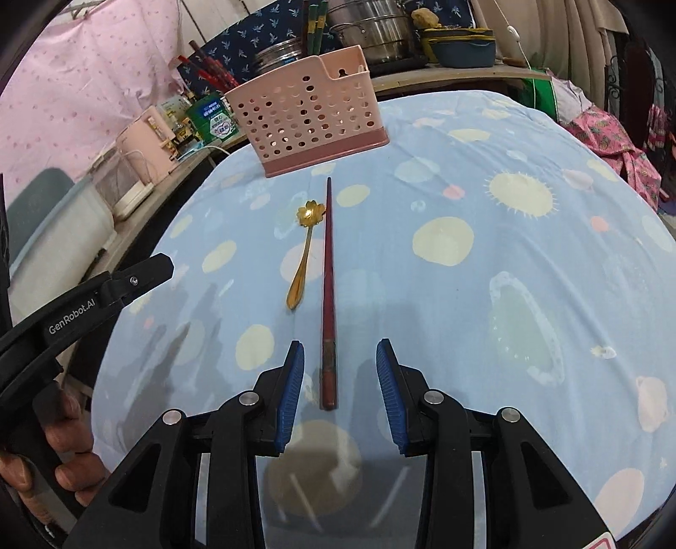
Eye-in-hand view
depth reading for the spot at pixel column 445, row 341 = 13.0 centimetres
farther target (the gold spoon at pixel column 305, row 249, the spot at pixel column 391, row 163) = the spot at pixel column 391, row 163
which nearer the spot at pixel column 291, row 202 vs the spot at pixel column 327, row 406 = the spot at pixel column 327, row 406
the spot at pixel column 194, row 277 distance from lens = 25.4 centimetres
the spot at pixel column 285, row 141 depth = 31.0 centimetres
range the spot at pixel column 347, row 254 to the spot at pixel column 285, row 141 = 22.0 centimetres
